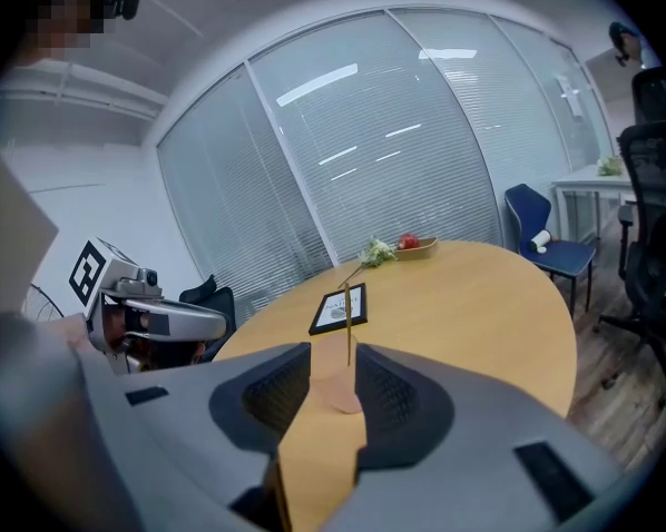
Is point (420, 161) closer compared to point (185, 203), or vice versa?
point (420, 161)

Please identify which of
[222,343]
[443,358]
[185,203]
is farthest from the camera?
[185,203]

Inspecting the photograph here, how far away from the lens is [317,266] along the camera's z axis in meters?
1.052

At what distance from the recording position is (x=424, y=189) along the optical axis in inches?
32.16

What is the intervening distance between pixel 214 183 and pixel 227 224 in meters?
0.319

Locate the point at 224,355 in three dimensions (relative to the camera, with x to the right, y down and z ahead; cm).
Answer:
(-35.9, 30.0, 46.4)

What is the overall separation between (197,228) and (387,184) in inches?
54.30

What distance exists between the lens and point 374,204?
2.898 feet

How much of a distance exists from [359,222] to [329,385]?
2.824 ft

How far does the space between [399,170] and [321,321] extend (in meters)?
0.855

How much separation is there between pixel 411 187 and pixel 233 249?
1.217m

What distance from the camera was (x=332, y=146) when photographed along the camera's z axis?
0.816 meters

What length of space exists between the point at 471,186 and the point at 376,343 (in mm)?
1050

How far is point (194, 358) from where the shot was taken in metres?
0.147

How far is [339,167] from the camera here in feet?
2.786

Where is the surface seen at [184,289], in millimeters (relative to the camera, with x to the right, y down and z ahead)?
(-1199, 200, 1091)

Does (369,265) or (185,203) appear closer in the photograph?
(369,265)

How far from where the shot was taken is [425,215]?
2.817ft

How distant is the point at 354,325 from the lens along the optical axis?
0.384 m

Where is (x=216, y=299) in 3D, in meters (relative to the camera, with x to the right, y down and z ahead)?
(-0.820, 0.244, 1.038)

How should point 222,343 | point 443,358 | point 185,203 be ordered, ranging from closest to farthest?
point 443,358 < point 222,343 < point 185,203

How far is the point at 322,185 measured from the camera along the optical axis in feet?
2.924

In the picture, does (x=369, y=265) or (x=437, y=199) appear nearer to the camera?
(x=369, y=265)
